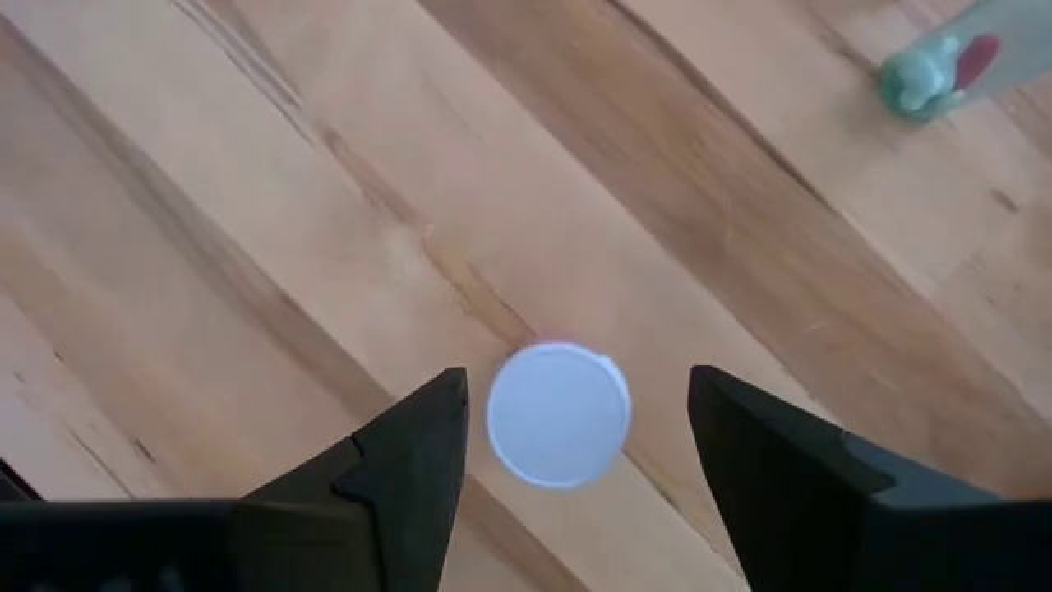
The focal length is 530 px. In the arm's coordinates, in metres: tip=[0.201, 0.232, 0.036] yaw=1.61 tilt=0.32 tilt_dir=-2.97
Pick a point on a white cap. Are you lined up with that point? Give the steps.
White cap: at (561, 402)
Spot straight below the gripper: (587, 386)
Gap right in the image ≈ -0.005 m
Gap up in the image ≈ 0.000 m
Image right, in the arm's axes = (cos(yaw), sin(yaw)) = (cos(1.61), sin(1.61)) = (-0.039, 0.999)
Image up, in the arm's axes = (-sin(yaw), cos(yaw)) = (-0.999, -0.039)
Move = gap right × image right + gap up × image up = -0.005 × (-0.039, 0.999) + 0.000 × (-0.999, -0.039) = (0.000, -0.005) m
New position = tip + move = (0.201, 0.232) + (0.000, -0.005) = (0.201, 0.227) m
Length of the move = √(0.000² + (-0.005)²) = 0.005 m
Lined up (within 0.02 m)? 0.005 < 0.02, so yes
